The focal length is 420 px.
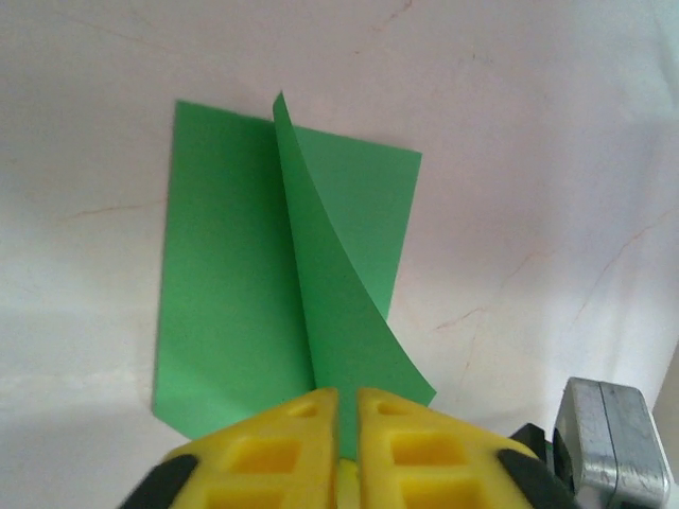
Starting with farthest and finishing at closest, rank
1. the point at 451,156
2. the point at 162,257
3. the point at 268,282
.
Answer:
1. the point at 451,156
2. the point at 268,282
3. the point at 162,257

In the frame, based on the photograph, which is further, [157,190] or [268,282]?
[268,282]

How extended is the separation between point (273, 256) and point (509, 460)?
106 mm

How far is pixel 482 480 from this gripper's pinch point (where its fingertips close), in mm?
41

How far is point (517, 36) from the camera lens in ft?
0.65

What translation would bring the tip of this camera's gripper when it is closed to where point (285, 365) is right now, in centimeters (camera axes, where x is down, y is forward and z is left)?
(0.9, 7.2, 2.3)

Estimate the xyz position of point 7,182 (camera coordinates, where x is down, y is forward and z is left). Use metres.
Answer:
(-0.018, 0.102, 0.082)

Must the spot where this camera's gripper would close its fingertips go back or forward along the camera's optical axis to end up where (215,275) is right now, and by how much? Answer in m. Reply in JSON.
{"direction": "forward", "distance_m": 0.046}

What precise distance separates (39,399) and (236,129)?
0.10 metres

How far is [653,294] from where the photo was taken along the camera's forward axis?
41.5 cm

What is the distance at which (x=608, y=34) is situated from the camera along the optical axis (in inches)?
9.62

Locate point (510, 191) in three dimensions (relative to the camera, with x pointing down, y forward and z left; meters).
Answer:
(-0.034, 0.226, -0.093)

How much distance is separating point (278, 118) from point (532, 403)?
0.29 meters

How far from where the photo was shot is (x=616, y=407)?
146 mm

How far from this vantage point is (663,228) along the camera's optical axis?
38.4 cm

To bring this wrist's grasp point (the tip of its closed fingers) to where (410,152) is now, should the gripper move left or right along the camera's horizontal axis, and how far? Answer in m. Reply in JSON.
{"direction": "right", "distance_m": 0.028}

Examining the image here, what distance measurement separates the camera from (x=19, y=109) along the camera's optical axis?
3.93 inches

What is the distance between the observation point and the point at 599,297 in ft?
1.10

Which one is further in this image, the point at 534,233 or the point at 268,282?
the point at 534,233

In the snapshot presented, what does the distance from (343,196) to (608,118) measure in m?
0.22

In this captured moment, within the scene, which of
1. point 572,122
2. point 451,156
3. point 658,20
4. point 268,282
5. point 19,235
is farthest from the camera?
point 658,20

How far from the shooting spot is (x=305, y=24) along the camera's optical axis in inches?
5.35

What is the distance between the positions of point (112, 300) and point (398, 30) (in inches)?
5.43

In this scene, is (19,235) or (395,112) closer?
(19,235)

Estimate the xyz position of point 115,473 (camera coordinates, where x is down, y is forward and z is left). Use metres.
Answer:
(0.073, 0.137, 0.075)

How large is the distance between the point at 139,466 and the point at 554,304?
268 millimetres

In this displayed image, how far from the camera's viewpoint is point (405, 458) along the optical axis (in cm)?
7.2
